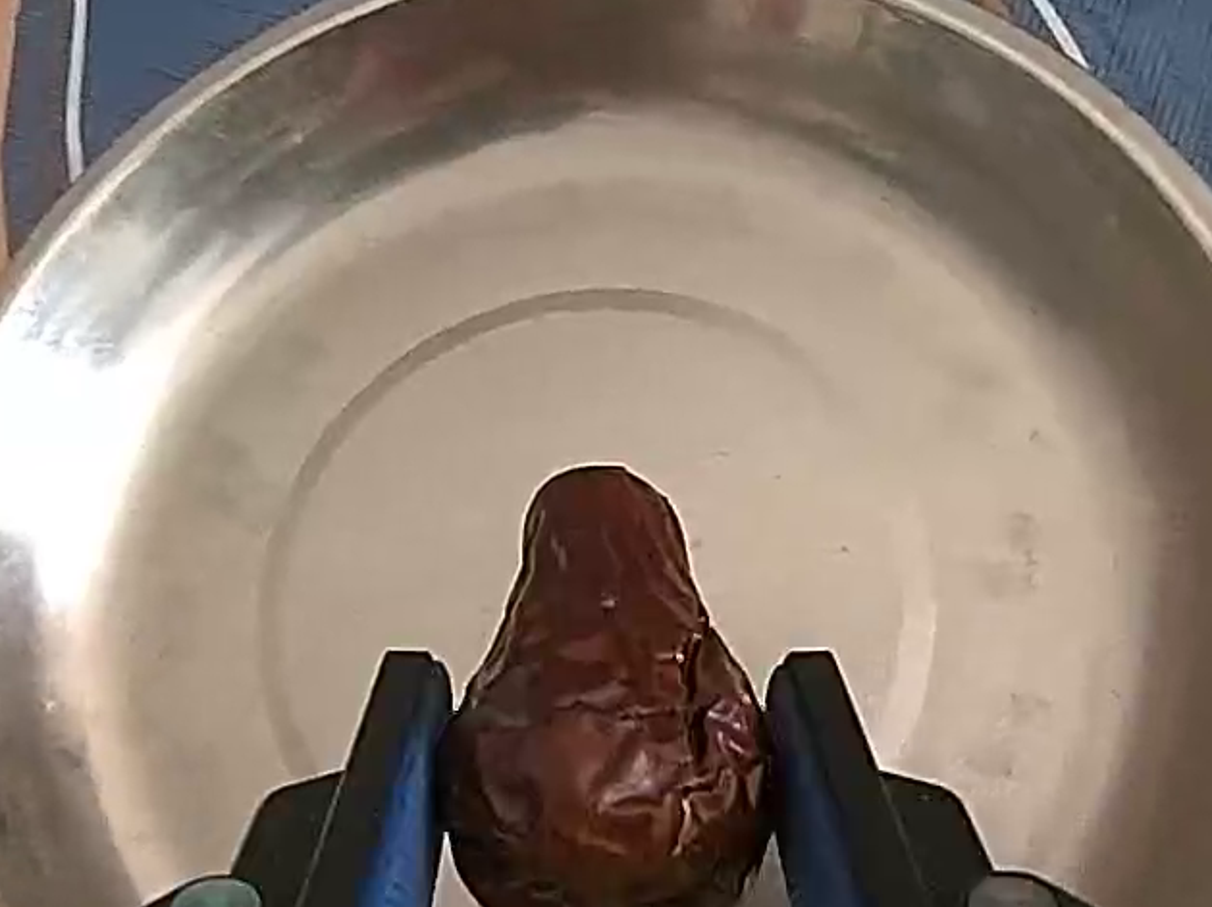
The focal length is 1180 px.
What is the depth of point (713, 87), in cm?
21.4
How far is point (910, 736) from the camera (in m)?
0.17
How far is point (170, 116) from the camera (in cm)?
20.8
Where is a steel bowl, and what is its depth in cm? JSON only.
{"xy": [767, 230], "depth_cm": 21.1}
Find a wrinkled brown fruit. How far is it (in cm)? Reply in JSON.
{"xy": [606, 794], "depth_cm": 9.7}
